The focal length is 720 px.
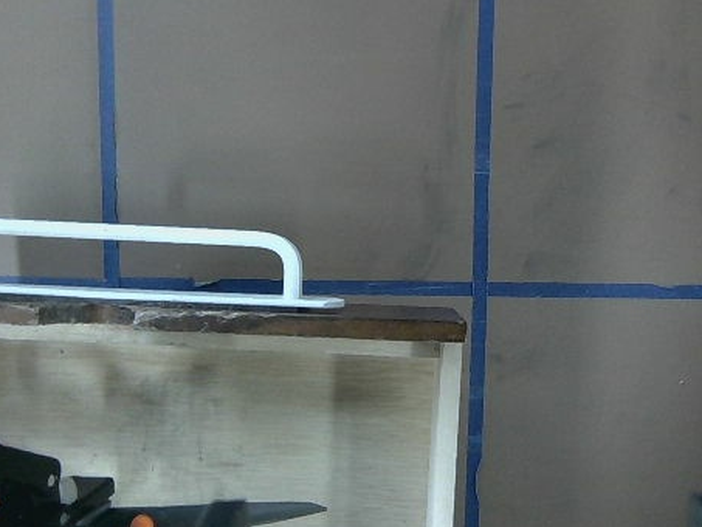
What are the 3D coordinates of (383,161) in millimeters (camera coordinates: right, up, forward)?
(21, 67, 468)

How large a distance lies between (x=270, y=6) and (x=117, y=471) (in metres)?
0.29

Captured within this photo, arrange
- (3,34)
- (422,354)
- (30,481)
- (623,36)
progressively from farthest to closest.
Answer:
(3,34), (623,36), (422,354), (30,481)

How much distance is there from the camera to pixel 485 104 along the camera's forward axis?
45.7cm

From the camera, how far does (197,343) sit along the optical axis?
13.31 inches

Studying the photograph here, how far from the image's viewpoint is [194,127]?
18.69 inches

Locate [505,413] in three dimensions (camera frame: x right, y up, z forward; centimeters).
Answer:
(10.6, -10.2, 48.5)

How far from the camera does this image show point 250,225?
48.1 centimetres

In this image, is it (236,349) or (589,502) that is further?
(589,502)

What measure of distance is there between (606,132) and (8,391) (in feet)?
1.25

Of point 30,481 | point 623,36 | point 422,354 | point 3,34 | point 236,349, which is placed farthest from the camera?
point 3,34

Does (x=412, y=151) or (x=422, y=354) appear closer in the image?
(x=422, y=354)

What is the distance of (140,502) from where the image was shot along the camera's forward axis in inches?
15.07

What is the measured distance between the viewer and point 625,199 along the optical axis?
18.05 inches

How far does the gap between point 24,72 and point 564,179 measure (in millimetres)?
358

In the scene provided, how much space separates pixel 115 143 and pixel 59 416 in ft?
0.60

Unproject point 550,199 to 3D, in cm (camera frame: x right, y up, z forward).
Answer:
(13.2, 4.2, 46.2)

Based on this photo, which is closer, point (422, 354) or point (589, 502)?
point (422, 354)

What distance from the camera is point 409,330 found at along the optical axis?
30.2 cm

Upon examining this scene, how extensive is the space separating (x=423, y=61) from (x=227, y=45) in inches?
4.99

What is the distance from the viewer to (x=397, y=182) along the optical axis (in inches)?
18.47

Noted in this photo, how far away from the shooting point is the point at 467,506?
49.6 centimetres

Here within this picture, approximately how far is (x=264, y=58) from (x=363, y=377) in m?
0.22
